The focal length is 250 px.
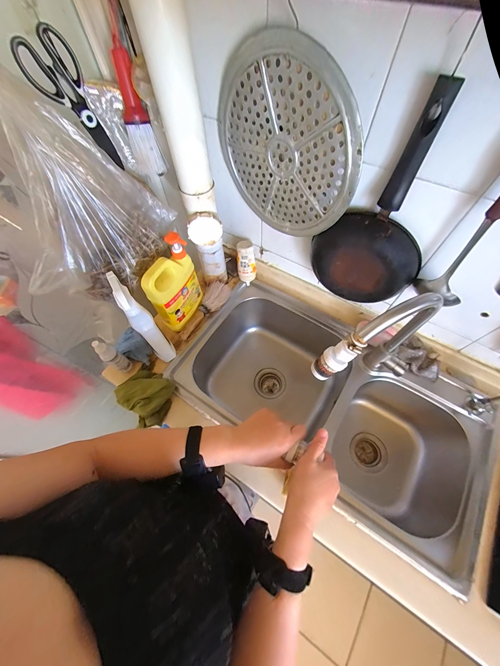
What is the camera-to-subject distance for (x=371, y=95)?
1.239ft

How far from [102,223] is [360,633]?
1.67m

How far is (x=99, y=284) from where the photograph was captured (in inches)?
22.39

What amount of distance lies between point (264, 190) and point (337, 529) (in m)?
0.74

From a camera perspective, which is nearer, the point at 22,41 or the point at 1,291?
the point at 22,41

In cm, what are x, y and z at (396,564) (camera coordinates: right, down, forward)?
(28.3, 44.7, 48.3)

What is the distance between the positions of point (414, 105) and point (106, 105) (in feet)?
1.66

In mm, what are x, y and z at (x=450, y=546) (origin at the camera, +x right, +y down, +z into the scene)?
(397, 423, 497)

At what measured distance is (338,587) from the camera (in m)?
1.10

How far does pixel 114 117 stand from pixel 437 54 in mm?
512

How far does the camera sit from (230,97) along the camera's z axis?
46.4cm

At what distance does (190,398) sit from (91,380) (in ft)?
1.35

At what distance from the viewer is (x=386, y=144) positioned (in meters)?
0.41

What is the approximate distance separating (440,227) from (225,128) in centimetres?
46.4

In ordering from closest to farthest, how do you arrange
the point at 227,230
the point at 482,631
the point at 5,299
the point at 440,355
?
1. the point at 482,631
2. the point at 440,355
3. the point at 227,230
4. the point at 5,299

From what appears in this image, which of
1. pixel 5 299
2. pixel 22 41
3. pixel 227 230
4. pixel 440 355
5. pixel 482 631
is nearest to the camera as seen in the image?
pixel 22 41

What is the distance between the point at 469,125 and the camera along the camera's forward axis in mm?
346

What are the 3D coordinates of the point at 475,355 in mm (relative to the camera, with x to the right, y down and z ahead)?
(558, 56, 620)

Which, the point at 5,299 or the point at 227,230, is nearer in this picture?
the point at 227,230

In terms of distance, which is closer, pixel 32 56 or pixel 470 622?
pixel 32 56

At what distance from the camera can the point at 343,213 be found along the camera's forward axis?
48.0 cm

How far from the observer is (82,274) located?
52.0 cm

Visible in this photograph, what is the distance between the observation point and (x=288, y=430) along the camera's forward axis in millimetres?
403
